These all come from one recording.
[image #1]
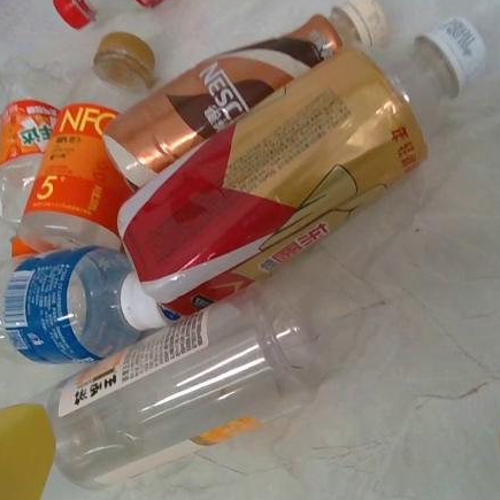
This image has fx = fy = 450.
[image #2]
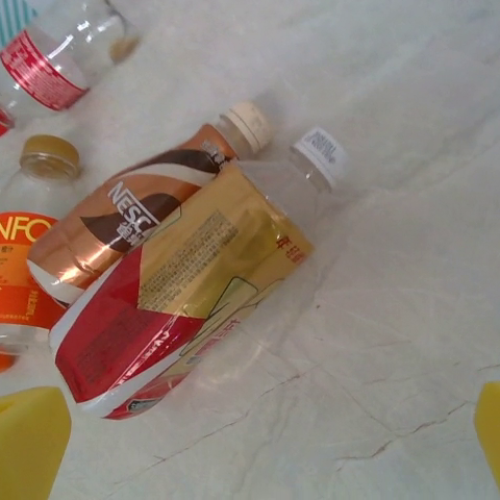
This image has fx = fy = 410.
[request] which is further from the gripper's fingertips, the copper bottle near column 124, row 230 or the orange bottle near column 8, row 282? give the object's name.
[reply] orange bottle
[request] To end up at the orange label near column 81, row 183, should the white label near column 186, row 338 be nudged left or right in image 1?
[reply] left
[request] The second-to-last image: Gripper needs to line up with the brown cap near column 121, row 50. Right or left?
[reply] left
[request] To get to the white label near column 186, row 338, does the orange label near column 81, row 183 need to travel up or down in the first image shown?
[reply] down
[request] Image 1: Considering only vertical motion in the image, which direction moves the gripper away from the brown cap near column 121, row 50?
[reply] down
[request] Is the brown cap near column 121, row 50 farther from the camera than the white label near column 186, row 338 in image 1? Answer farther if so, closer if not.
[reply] farther
